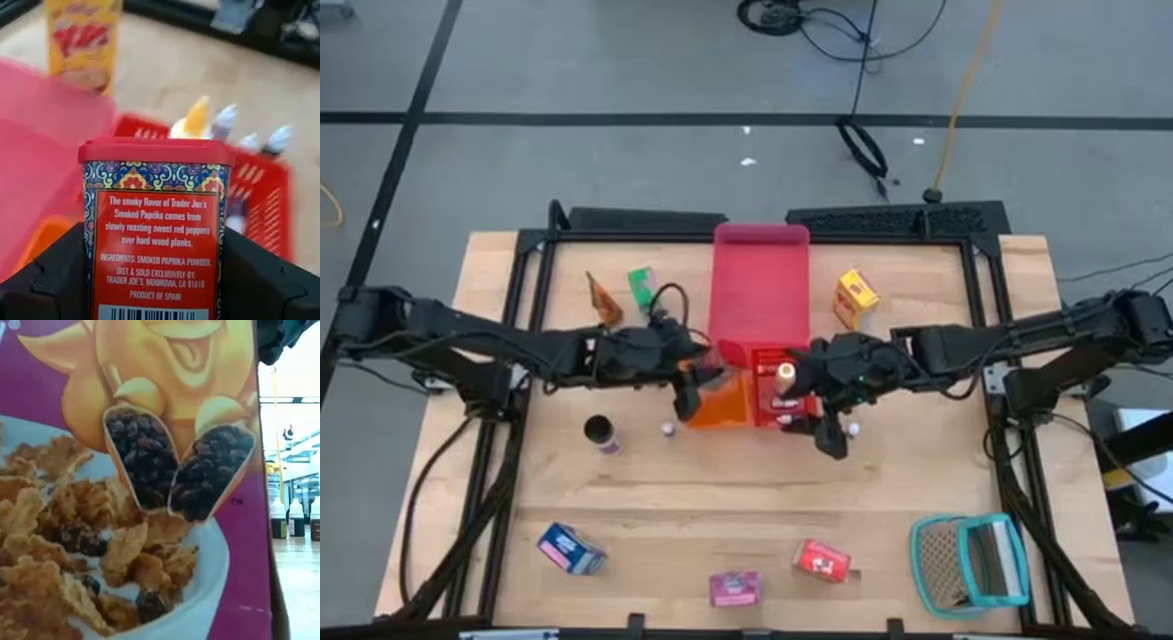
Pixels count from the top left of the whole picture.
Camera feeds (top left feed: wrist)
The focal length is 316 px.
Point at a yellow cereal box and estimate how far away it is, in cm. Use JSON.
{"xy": [83, 40], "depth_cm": 32.0}
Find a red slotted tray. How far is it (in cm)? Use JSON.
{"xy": [262, 194], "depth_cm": 27.3}
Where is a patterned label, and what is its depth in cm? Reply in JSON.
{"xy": [156, 243], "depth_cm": 8.4}
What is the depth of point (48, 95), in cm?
29.7
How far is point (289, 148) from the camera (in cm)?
36.2
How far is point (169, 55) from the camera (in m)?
0.46
